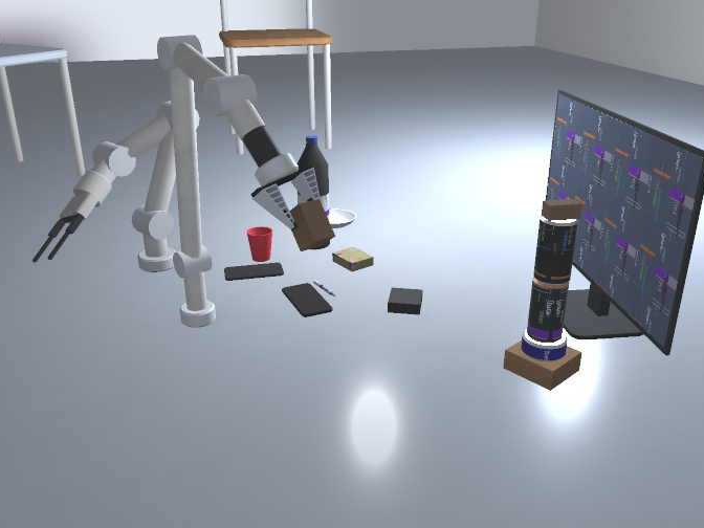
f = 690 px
distance from the monitor @ 625,219 to the phone @ 307,300 is roughly 72 cm
Out of the monitor @ 625,219 and the bowl @ 341,218, the one further from the camera is the bowl.
The z-distance from the camera to the phone @ 307,300 is 163 cm.
Along the viewing axis, the point at 282,254 lies beyond the point at 570,333 by 42 cm.
From where the picture was taken, the point at 608,310 is about 155 cm away.
